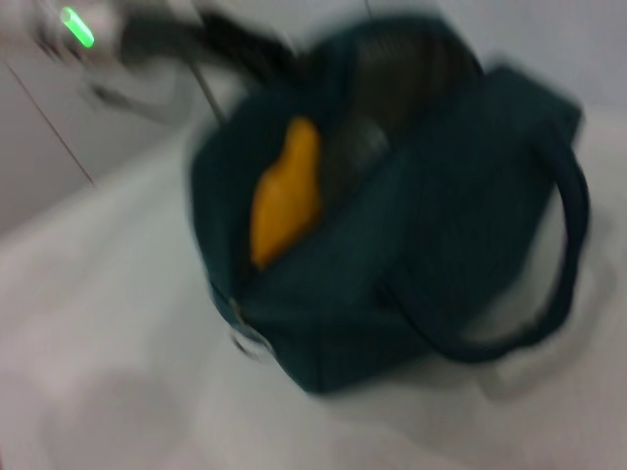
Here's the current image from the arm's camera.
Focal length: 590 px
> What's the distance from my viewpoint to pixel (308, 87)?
0.392 m
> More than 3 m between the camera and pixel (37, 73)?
no
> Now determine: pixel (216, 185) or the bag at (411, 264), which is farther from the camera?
pixel (216, 185)
